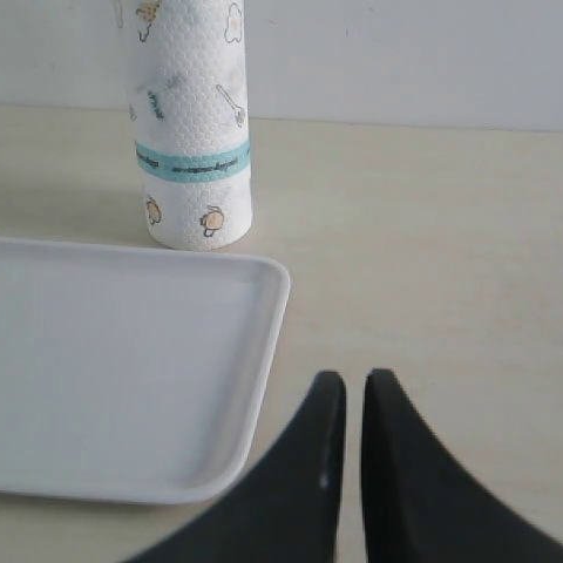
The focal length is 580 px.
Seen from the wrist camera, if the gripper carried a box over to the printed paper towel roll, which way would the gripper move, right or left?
left
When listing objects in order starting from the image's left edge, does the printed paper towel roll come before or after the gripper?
before
